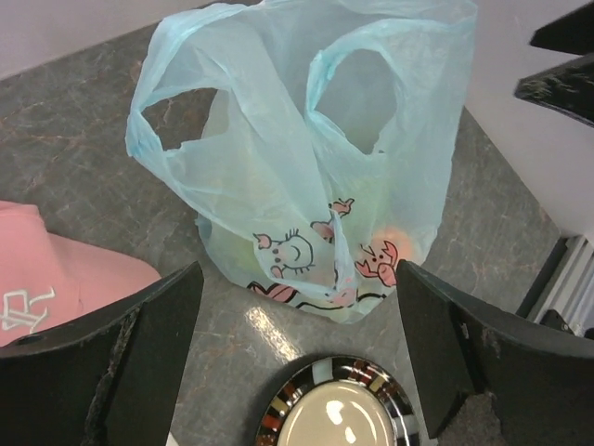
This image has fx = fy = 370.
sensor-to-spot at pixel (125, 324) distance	84 millimeters.
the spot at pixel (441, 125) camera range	368 millimeters.
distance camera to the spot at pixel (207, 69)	241 millimeters.
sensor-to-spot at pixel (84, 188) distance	413 millimeters.
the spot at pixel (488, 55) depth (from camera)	662 millimeters.
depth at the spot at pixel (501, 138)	728 millimeters.
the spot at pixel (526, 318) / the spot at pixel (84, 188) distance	709 millimeters.
